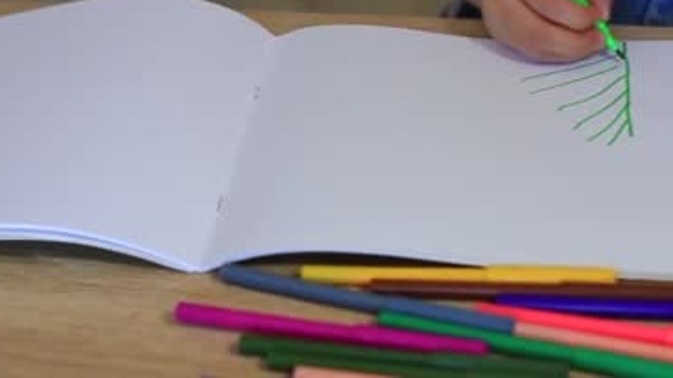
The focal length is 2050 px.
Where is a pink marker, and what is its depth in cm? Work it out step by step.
Location: (323, 330)
Edge pixels: (176, 312), (485, 349)
Span in the image = sqrt((485 - 176)^2 + (349 - 312)^2) = 311 px
Real span: about 13.4 cm
Depth = focal length * real span / span in the image = 2050 * 13.4 / 311 = 88.3 cm
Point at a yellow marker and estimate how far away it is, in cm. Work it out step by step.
Location: (460, 275)
Edge pixels: (301, 271), (618, 275)
Span in the image = sqrt((618 - 301)^2 + (275 - 271)^2) = 317 px
Real span: about 13.9 cm
Depth = focal length * real span / span in the image = 2050 * 13.9 / 317 = 89.9 cm
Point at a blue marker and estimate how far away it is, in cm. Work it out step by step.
Location: (360, 297)
Edge pixels: (220, 275), (511, 327)
Span in the image = sqrt((511 - 220)^2 + (327 - 275)^2) = 296 px
Real span: about 13.0 cm
Depth = focal length * real span / span in the image = 2050 * 13.0 / 296 = 90.0 cm
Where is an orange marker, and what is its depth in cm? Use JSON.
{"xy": [657, 332], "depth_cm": 87.6}
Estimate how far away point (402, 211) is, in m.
0.936
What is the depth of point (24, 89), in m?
1.010
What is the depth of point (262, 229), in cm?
92.8
